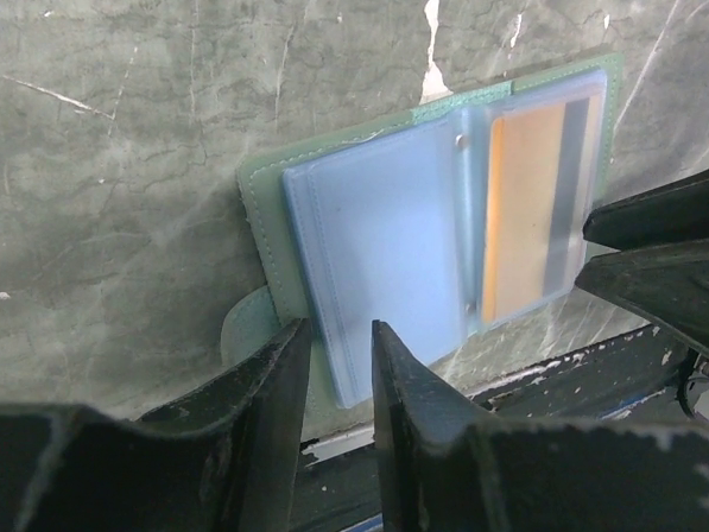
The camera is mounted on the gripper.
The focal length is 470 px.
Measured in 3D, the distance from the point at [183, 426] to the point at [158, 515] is 0.031 m.
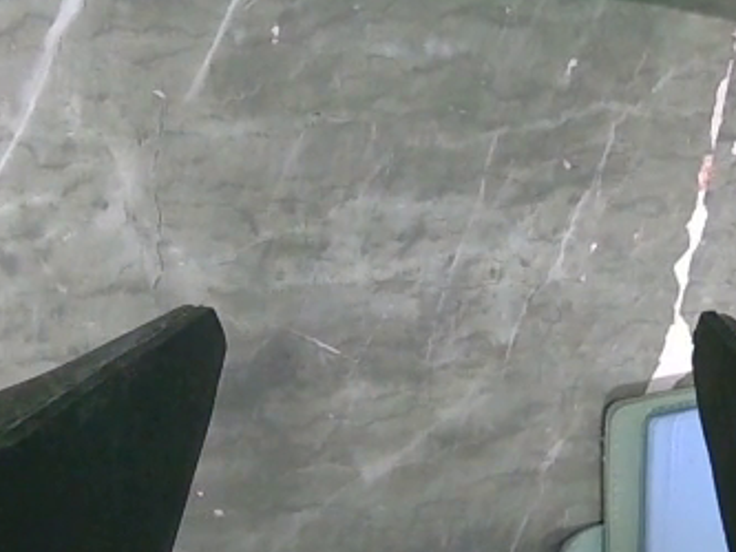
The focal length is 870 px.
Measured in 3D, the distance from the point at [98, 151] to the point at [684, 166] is 0.153 m.
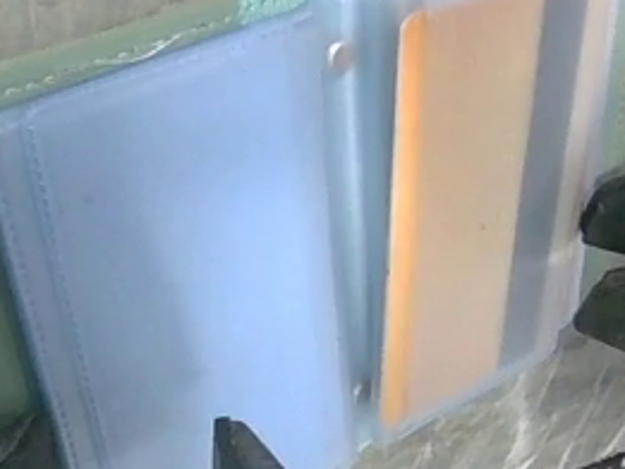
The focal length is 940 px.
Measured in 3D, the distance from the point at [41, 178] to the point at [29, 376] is 0.035 m.
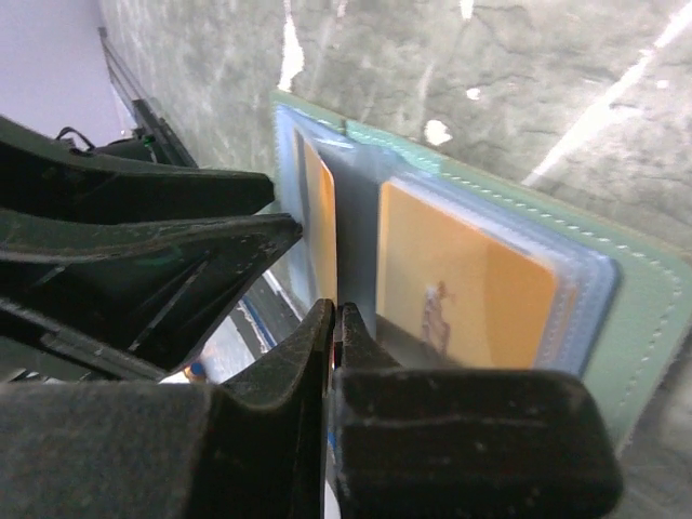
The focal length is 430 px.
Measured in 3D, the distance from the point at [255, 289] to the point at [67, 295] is 0.155 m.
